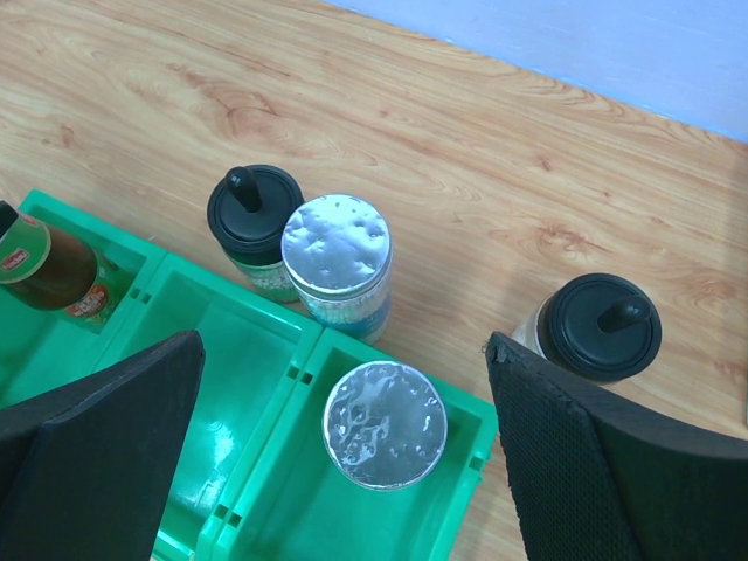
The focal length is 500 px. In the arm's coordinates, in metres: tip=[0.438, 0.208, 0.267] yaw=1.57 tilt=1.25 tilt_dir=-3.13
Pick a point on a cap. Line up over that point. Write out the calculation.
Cap: at (386, 411)
Spot straight below the gripper: (355, 393)
Gap right in the image ≈ 0.014 m
Gap up in the image ≈ -0.008 m
Image right, in the arm's axes = (cos(yaw), sin(yaw)) = (cos(1.57), sin(1.57)) = (0.001, 1.000)
Image up, in the arm's axes = (-sin(yaw), cos(yaw)) = (-1.000, 0.001)
Move = gap right · image right + gap up · image up = 0.014 · (0.001, 1.000) + (-0.008) · (-1.000, 0.001) = (0.008, 0.014) m
Goal = tip + move = (0.438, 0.208) + (0.008, 0.014) = (0.446, 0.222) m
Distance to move = √(0.008² + 0.014²) = 0.016 m
Lined up before moving (within 0.02 m)? 0.016 < 0.02, so yes
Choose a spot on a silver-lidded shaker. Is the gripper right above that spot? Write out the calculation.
Silver-lidded shaker: at (337, 234)
Spot straight below the gripper: (355, 393)
Gap right in the image ≈ -0.009 m
Gap up in the image ≈ 0.082 m
Image right, in the arm's axes = (cos(yaw), sin(yaw)) = (cos(1.57), sin(1.57)) = (0.001, 1.000)
Image up, in the arm's axes = (-sin(yaw), cos(yaw)) = (-1.000, 0.001)
Move = gap right · image right + gap up · image up = -0.009 · (0.001, 1.000) + 0.082 · (-1.000, 0.001) = (-0.082, -0.009) m
Goal = tip + move = (0.438, 0.208) + (-0.082, -0.009) = (0.356, 0.199) m
Distance to move = √((-0.082)² + (-0.009)²) = 0.082 m
Lined up (within 0.02 m)? 0.082 ≥ 0.02, so no
